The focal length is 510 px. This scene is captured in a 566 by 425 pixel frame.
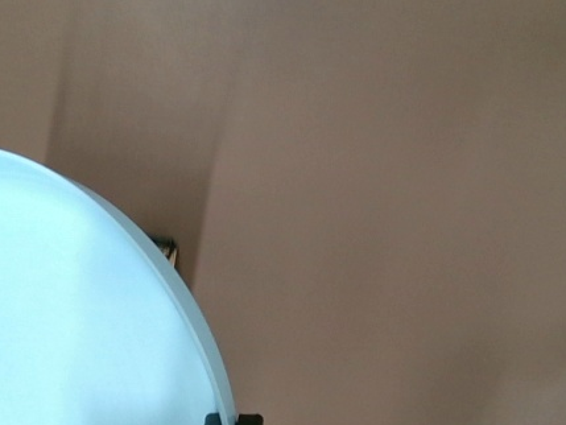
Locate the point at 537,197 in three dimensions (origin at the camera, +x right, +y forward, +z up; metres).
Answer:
(0.285, 0.582, 0.016)

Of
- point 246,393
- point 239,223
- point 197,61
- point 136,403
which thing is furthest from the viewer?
point 246,393

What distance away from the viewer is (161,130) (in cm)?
54.0

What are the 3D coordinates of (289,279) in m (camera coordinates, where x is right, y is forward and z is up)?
(0.007, 0.582, -0.077)

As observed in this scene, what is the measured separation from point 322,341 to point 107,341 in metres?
0.44

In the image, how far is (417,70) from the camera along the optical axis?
0.55 meters

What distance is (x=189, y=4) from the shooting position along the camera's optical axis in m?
0.52

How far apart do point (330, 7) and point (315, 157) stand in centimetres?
14.9

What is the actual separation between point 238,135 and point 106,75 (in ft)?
0.48

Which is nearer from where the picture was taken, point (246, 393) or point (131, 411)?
point (131, 411)

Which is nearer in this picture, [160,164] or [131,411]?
[131,411]

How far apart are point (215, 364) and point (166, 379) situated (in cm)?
2.9

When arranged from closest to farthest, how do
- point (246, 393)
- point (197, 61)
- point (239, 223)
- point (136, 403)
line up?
point (136, 403) < point (197, 61) < point (239, 223) < point (246, 393)

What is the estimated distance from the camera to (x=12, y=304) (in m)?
0.20

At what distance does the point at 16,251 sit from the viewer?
0.19m

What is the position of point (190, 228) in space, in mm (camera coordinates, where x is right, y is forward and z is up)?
(-102, 563, -19)

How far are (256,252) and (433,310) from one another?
221 millimetres

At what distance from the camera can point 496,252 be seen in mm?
591

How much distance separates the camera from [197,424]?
177 millimetres

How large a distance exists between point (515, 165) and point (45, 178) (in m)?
0.53

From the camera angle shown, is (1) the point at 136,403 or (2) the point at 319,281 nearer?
(1) the point at 136,403

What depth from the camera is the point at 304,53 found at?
0.54 m

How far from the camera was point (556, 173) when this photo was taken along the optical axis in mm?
578
